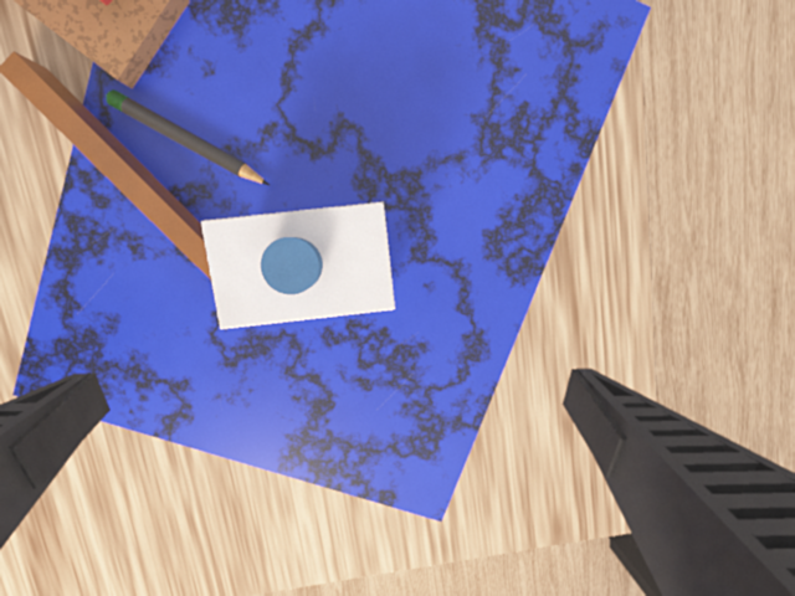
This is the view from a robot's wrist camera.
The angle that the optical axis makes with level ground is 81 degrees.
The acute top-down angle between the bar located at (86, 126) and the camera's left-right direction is 47 degrees.
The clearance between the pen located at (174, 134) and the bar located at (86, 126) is 1.1 cm.
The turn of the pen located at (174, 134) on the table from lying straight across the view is 29 degrees.
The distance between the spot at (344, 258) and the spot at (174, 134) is 12.3 cm.
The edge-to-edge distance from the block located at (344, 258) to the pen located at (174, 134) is 2.1 cm.
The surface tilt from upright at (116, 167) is 89 degrees.
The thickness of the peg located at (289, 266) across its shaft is 2.1 cm.
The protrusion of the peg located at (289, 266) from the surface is 1.0 cm.
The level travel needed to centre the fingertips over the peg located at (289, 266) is 3.3 cm.
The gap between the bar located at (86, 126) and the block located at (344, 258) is 0.7 cm.
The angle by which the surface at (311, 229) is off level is 0 degrees.
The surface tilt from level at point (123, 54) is 0 degrees.
